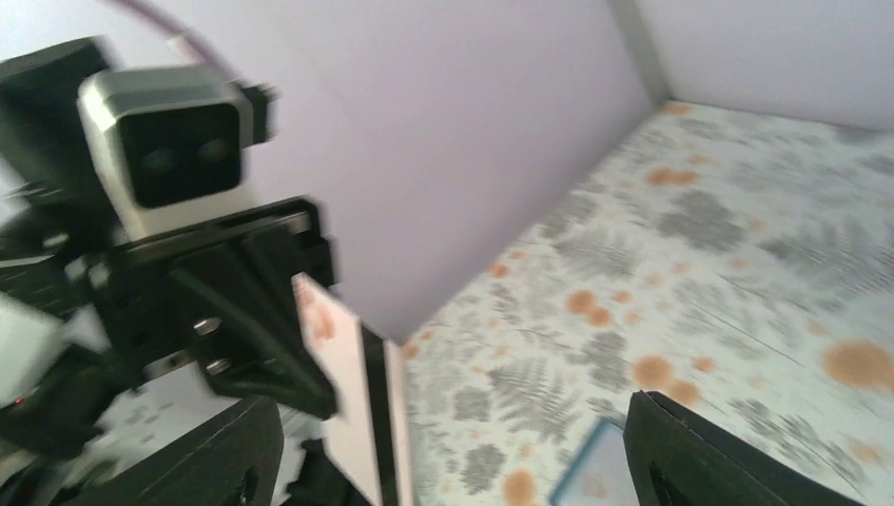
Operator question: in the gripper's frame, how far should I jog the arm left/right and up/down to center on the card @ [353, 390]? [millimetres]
32 mm left, 24 mm down.
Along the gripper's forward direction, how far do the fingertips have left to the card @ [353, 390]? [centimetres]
3.4 cm.
